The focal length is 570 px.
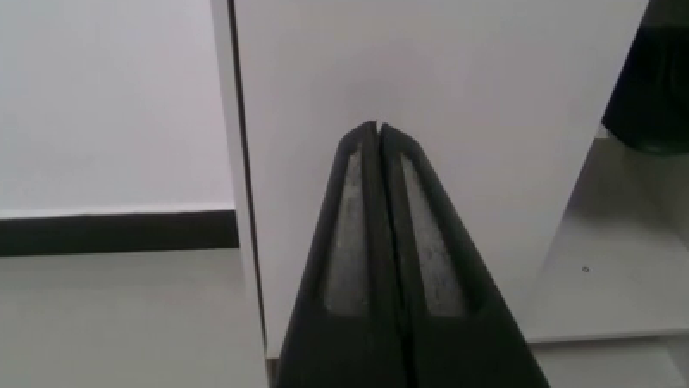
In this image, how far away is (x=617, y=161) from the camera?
0.722 meters

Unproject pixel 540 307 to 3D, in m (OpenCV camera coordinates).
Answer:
(0.196, 0.114, 0.576)

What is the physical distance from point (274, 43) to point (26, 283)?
60.3 centimetres

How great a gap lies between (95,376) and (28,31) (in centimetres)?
38.5

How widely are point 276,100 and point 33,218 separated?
0.536 meters

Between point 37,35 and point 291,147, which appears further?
point 37,35

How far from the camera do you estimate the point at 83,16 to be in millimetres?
546

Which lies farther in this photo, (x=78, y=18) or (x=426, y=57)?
(x=78, y=18)

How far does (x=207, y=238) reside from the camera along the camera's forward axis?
2.474ft

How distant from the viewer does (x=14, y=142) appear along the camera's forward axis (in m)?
0.639

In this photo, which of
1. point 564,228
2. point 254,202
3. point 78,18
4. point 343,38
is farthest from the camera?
point 564,228

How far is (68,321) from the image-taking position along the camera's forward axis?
0.690 metres

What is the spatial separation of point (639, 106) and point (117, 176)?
1.866ft

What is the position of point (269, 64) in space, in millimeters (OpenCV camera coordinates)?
(-41, -70, 302)

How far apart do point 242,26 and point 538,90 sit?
0.592ft

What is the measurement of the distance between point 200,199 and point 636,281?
20.26 inches

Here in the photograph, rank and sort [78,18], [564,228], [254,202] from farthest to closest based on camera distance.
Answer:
[564,228], [78,18], [254,202]

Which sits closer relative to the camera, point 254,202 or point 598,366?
point 254,202

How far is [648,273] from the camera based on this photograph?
613mm

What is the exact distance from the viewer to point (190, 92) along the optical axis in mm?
616

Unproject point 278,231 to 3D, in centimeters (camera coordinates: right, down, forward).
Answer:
(-4.6, 2.6, 39.0)

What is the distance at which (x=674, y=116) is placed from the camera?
452 millimetres

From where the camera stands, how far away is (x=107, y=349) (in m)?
0.668
